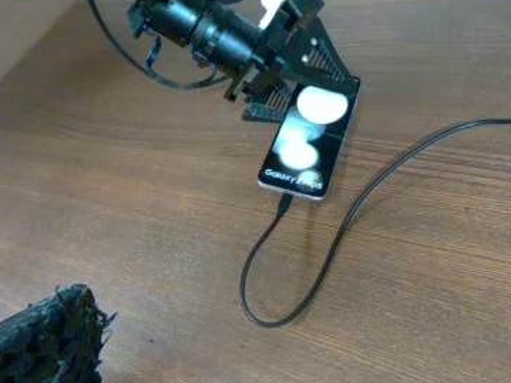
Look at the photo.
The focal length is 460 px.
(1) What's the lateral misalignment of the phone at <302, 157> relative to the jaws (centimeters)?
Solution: 2.3 centimeters to the left
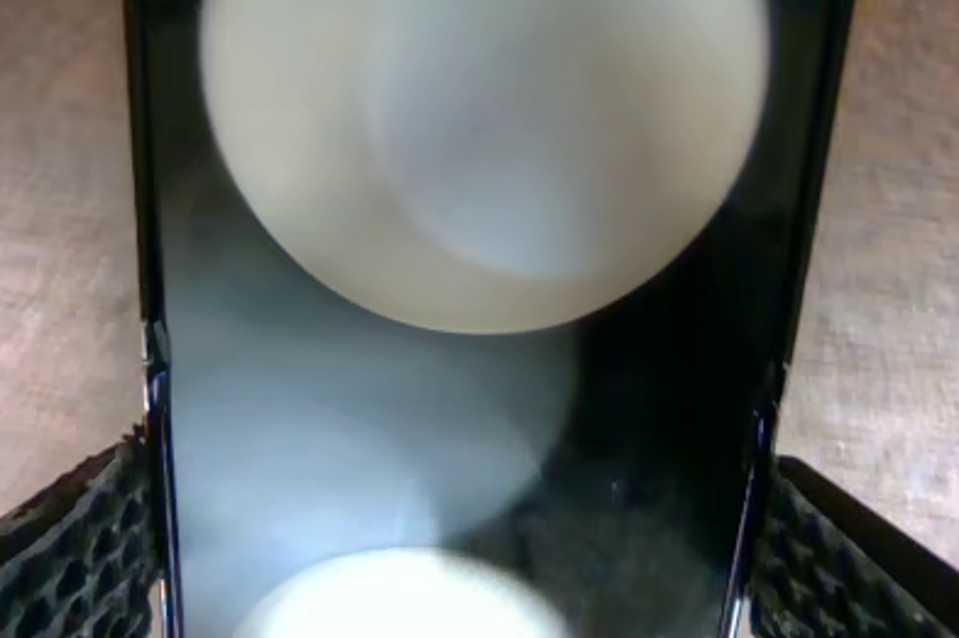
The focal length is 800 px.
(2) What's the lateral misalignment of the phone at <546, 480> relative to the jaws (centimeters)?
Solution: 1.1 centimeters to the right
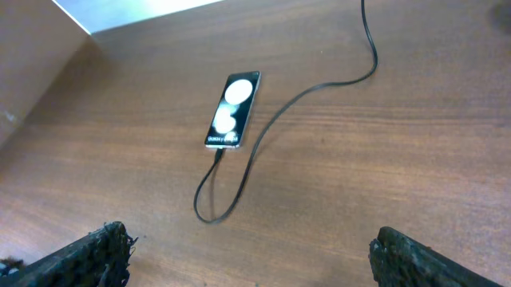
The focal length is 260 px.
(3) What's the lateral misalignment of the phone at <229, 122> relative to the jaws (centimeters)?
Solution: 4.5 centimeters to the left
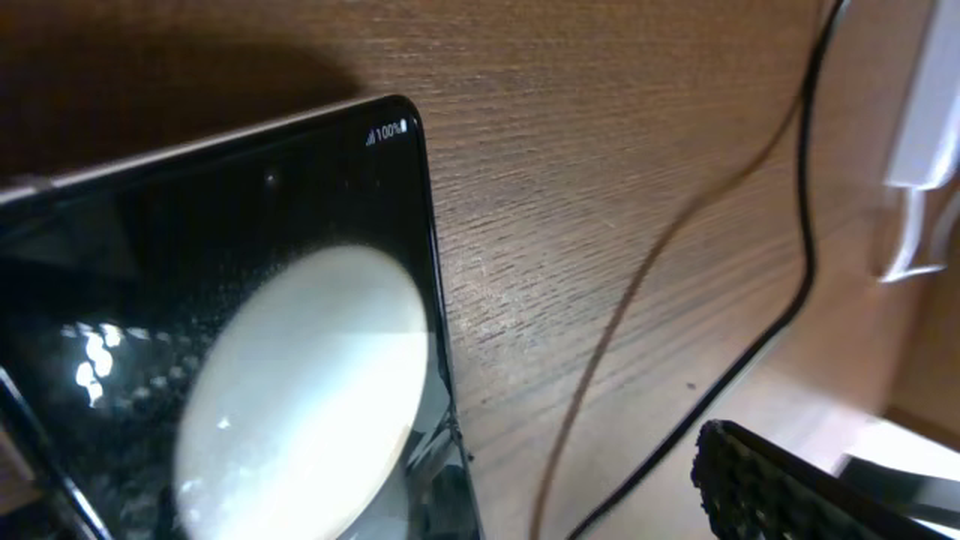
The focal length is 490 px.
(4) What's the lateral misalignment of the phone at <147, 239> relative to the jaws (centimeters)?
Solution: 4.2 centimeters to the left
